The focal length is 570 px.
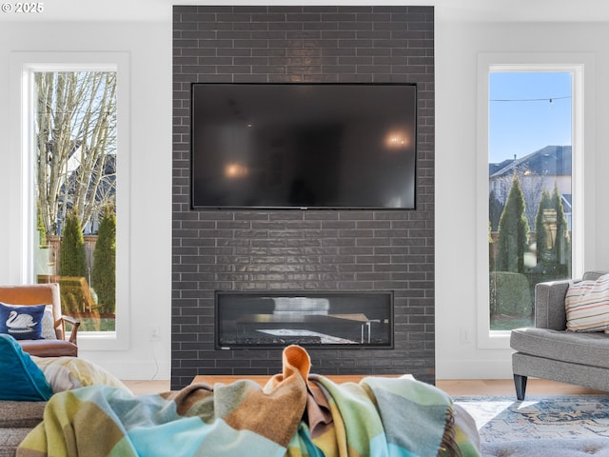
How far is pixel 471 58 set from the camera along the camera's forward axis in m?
4.49

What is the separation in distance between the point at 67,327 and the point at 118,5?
2549 mm

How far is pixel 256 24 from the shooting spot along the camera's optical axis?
13.5 ft

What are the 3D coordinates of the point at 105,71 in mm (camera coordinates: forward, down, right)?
(4570, -1252, -1595)

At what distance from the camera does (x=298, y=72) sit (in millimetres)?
4125

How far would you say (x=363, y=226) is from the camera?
4148mm

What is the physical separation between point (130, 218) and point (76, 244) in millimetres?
547

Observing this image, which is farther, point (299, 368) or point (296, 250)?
point (296, 250)

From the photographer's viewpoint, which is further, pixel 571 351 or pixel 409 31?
pixel 409 31

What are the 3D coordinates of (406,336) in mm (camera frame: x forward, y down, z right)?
(4164, 787, 746)

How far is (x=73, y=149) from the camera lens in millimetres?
4625

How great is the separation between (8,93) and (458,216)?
3646 mm

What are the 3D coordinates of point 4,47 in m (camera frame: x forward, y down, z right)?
(4.46, -1.41, -2.34)

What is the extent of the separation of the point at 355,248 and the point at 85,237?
2.19 m

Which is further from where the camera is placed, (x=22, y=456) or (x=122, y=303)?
(x=122, y=303)

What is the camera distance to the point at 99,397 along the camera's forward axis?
43.9 inches

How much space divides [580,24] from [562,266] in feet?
6.28

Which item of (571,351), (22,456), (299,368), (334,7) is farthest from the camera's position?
(334,7)

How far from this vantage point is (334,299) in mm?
4184

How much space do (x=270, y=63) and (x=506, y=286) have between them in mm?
2556

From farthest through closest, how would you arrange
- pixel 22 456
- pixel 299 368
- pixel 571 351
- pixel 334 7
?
pixel 334 7 → pixel 571 351 → pixel 299 368 → pixel 22 456

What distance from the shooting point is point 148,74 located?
14.6 ft

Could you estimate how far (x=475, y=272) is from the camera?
4.50m
